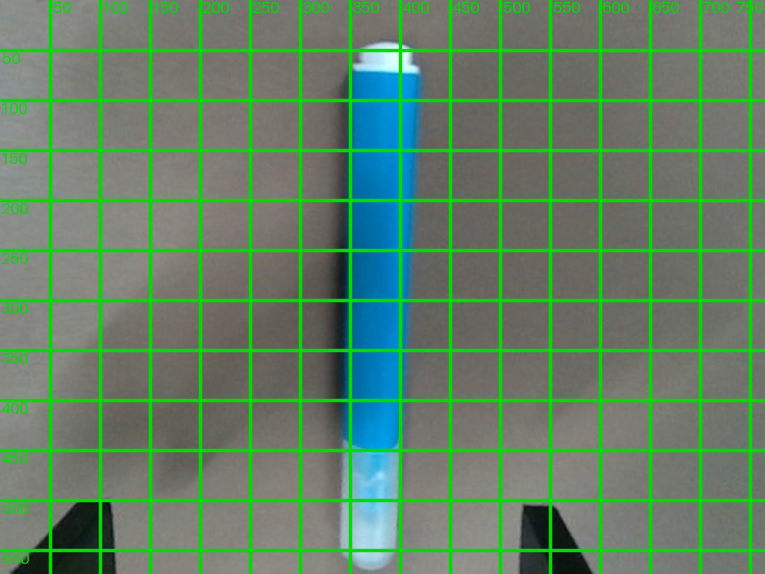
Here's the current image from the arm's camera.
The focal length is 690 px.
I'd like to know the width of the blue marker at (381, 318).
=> 1.6 centimeters.
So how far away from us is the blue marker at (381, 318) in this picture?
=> 16.8 centimeters.
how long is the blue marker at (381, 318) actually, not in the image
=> 13.8 centimeters.
